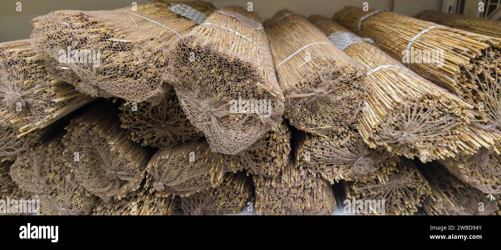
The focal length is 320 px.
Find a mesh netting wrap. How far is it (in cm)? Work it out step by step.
Location: (407, 105)
Edges: (309, 18), (471, 153)
Size in the image = sqrt((471 - 309)**2 + (153 - 18)**2) = 211 px
True size ~ 45.4 cm
Distance from the camera = focal length * true size / size in the image = 320 * 45.4 / 211 = 68.9 cm
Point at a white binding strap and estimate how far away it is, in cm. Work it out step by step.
Location: (153, 22)
Edges: (124, 11), (180, 35)
Size in the image = sqrt((180 - 124)**2 + (35 - 11)**2) = 61 px
True size ~ 16.1 cm
Distance from the camera = focal length * true size / size in the image = 320 * 16.1 / 61 = 84.5 cm
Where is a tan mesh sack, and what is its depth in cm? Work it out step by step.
Location: (227, 80)
Edges: (216, 11), (240, 151)
Size in the image = sqrt((240 - 216)**2 + (151 - 11)**2) = 142 px
True size ~ 27.8 cm
Distance from the camera = focal length * true size / size in the image = 320 * 27.8 / 142 = 62.6 cm
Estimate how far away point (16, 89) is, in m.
0.65
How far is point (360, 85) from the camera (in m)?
0.72
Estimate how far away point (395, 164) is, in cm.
76.0
